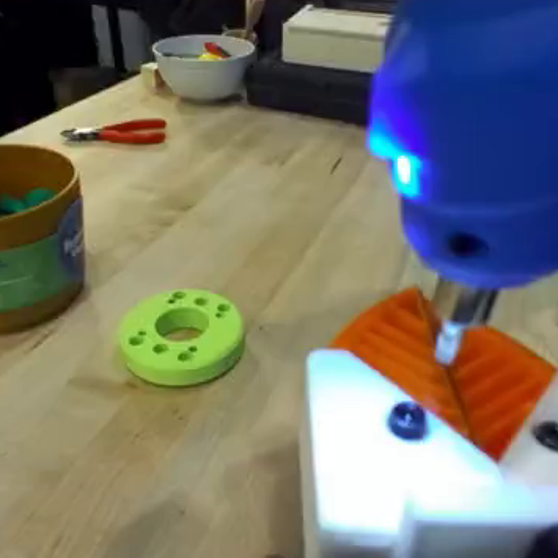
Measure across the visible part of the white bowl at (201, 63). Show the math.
True size ≈ 12.7 cm
Edge pixels: (157, 68), (245, 68)
Apparent size = 245 − 157 = 88 px
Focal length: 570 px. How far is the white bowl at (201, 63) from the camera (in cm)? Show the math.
Depth = focal length × true size ÷ apparent size = 570 × 12.7 ÷ 88 = 82.3 cm
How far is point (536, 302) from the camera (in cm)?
47.7
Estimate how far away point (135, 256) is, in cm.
51.8
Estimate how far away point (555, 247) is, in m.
0.09
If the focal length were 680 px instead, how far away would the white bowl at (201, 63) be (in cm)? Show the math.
Depth = focal length × true size ÷ apparent size = 680 × 12.7 ÷ 88 = 98.1 cm
